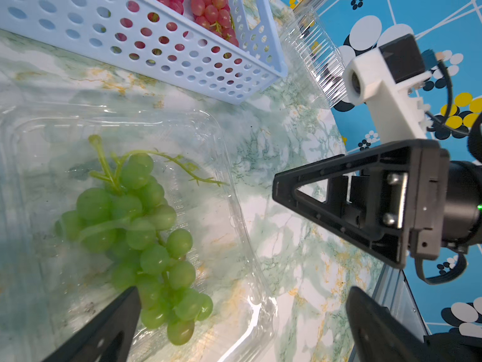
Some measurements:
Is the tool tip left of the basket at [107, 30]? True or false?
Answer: false
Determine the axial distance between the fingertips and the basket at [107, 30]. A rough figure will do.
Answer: 136 millimetres
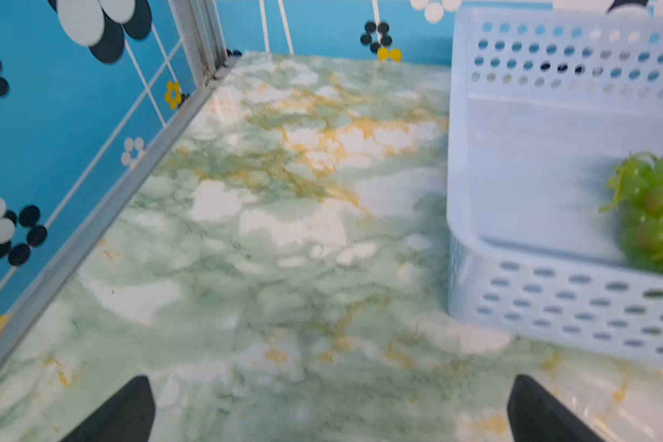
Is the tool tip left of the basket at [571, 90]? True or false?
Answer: true
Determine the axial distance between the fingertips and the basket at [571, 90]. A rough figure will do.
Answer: 291 millimetres
